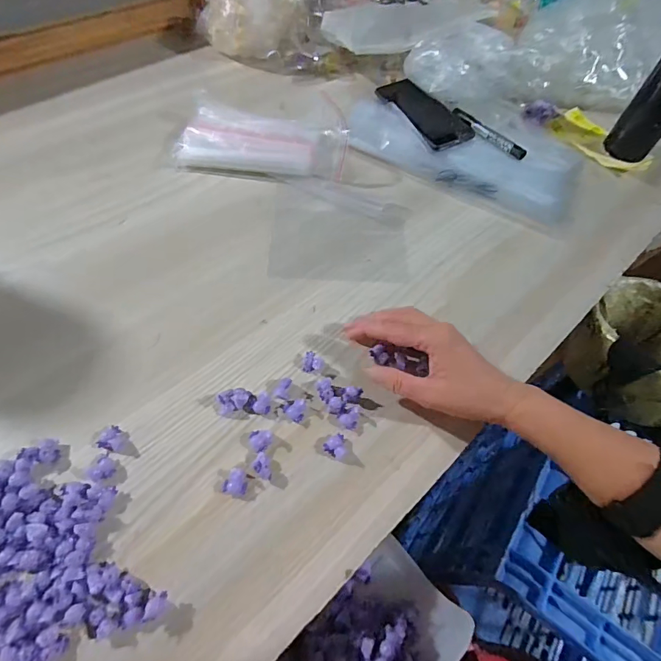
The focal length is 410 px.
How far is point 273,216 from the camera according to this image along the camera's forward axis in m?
0.481

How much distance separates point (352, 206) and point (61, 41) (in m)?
0.535

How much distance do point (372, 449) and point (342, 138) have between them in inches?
14.68

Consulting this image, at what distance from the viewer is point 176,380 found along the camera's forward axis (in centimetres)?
36.8

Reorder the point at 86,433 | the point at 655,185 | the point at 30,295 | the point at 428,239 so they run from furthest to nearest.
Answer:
the point at 655,185
the point at 428,239
the point at 30,295
the point at 86,433

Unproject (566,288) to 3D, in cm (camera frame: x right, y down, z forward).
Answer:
(26.0, -4.6, 45.0)

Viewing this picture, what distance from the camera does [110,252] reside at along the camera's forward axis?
43.1cm

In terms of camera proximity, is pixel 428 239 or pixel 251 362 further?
pixel 428 239

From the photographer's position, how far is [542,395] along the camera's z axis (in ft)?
1.083

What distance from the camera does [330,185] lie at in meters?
0.517

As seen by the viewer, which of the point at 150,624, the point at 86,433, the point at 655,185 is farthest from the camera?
the point at 655,185

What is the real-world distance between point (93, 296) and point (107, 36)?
1.702ft

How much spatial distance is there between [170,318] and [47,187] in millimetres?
242

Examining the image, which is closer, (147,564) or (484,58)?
(147,564)

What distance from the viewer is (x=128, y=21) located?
2.167ft

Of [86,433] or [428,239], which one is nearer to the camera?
[86,433]

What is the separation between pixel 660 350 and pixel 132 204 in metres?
0.687

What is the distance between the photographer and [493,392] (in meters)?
0.326

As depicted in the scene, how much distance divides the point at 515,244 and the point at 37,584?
1.767 ft

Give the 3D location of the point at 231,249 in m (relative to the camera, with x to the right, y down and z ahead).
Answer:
(-0.110, -0.090, 0.453)

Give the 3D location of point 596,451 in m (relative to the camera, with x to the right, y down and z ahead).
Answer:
(0.193, 0.088, 0.296)

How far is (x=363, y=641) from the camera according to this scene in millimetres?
302

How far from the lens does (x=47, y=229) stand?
1.423ft
